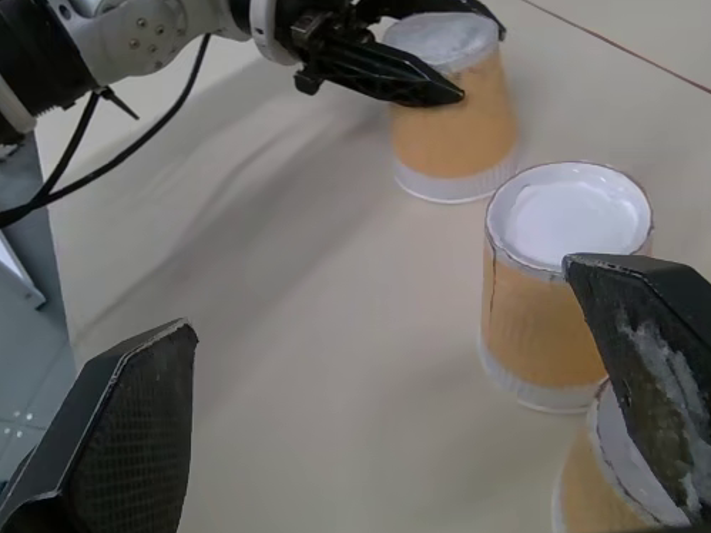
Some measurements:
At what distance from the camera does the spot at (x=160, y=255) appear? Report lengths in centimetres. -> about 34.2 cm
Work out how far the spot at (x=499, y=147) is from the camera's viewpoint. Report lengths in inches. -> about 12.3 in
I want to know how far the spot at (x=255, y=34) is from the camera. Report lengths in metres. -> about 0.297 m
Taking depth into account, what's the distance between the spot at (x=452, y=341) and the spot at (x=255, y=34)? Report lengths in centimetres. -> about 18.9 cm
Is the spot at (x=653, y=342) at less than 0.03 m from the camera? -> no
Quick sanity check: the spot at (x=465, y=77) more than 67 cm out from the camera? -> no
